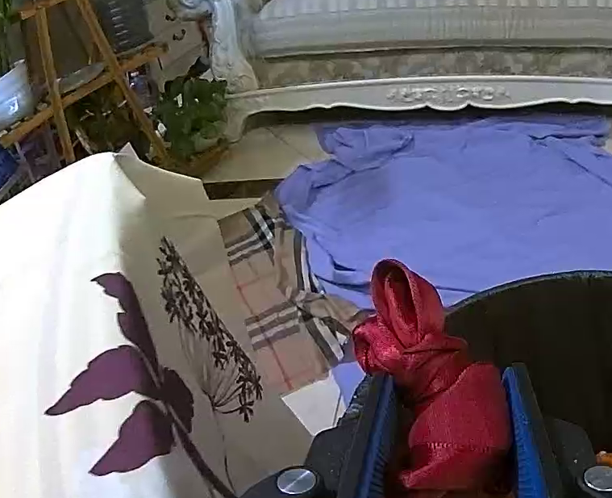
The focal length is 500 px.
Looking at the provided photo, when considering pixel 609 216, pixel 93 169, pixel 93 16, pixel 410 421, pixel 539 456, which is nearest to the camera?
pixel 539 456

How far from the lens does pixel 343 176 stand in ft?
4.704

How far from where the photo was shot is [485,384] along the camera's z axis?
0.103 m

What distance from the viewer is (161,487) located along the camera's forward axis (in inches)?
5.92

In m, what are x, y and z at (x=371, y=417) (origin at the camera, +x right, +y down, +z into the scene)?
(0.012, 0.034, 0.096)

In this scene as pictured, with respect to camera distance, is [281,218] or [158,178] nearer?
[158,178]

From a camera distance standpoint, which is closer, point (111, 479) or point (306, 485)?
point (306, 485)

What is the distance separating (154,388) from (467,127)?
1476mm

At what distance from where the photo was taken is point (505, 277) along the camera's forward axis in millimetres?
982

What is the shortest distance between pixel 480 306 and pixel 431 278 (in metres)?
0.789

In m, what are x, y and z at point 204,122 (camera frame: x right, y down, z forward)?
(-0.342, -0.398, 1.541)

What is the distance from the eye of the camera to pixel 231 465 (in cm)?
28.2

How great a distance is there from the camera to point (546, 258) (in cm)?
99.5

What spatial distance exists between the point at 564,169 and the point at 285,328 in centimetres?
87.2

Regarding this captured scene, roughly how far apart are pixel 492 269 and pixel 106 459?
0.977 m

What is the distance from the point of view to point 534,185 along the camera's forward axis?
120.6 cm

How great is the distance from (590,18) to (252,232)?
1.145 meters

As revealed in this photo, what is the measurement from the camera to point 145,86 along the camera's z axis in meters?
2.201

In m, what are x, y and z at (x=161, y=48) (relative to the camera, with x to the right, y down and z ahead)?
(-0.467, -0.587, 1.372)

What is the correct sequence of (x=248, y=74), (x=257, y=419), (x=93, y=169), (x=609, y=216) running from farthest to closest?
(x=248, y=74)
(x=609, y=216)
(x=257, y=419)
(x=93, y=169)

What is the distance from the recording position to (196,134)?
5.068 ft

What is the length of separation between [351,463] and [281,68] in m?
1.656

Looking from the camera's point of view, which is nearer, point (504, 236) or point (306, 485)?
point (306, 485)
